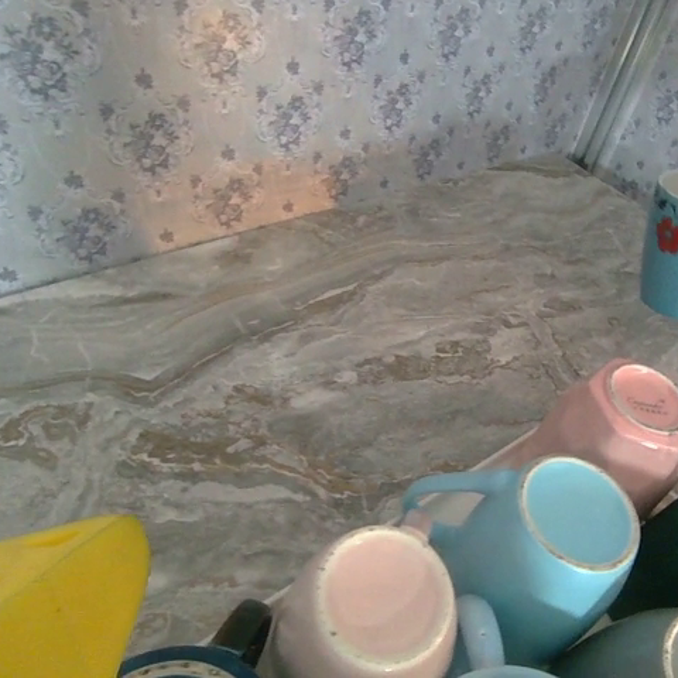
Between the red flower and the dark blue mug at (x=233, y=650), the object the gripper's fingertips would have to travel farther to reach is the red flower.
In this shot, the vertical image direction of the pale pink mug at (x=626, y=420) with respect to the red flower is down.
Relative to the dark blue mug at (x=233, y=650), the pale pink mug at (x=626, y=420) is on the right in the image.
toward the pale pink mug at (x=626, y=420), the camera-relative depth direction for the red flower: closer
